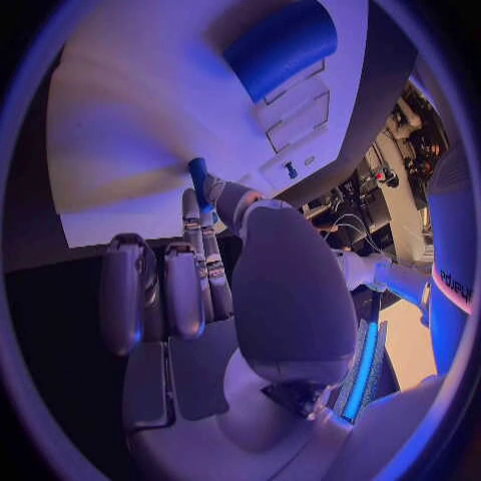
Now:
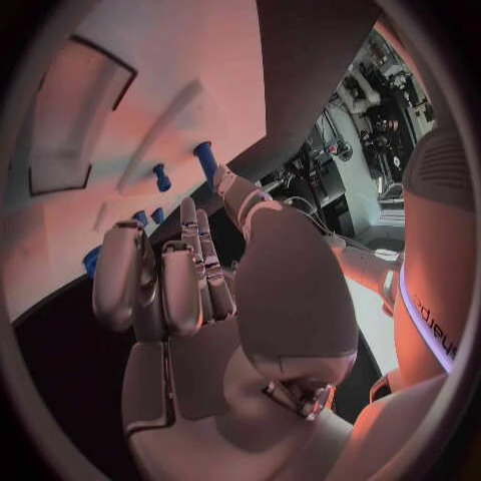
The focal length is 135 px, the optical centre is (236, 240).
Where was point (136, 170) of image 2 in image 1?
[278, 159]
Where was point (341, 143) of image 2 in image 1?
[387, 170]
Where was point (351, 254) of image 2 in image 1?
[395, 269]
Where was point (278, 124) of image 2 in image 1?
[343, 152]
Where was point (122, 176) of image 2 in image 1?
[268, 159]
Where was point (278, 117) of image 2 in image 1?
[345, 147]
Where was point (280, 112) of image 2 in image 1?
[347, 144]
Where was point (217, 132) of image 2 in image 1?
[316, 152]
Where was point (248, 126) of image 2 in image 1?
[329, 151]
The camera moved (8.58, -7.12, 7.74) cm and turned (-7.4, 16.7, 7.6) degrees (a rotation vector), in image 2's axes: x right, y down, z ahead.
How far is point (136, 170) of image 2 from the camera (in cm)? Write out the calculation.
Match in image 1: (278, 159)
Lens distortion: too large to triangulate
Estimated depth: about 9.6 cm
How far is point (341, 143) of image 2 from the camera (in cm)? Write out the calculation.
Match in image 1: (387, 170)
Lens distortion: too large to triangulate
Estimated depth: about 99.8 cm
